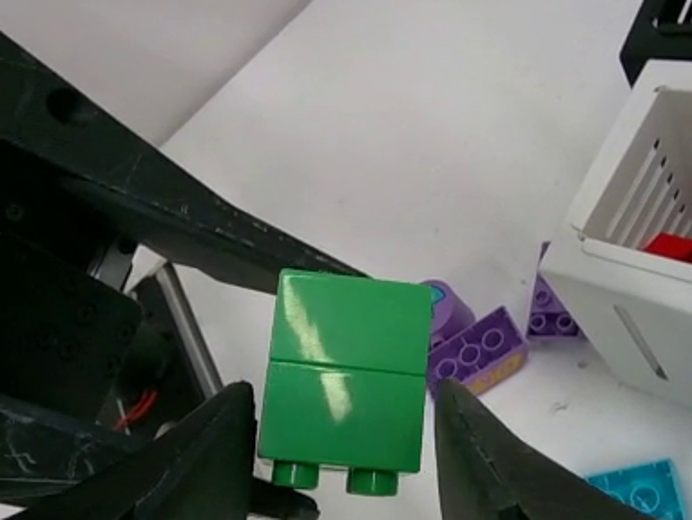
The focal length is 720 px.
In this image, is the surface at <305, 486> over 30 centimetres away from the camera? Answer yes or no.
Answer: no
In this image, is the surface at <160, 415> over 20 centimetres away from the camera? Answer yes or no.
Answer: yes
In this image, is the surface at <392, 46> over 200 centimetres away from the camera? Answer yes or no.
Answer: no
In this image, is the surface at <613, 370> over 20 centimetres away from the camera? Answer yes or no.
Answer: yes
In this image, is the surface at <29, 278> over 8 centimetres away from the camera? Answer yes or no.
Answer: yes
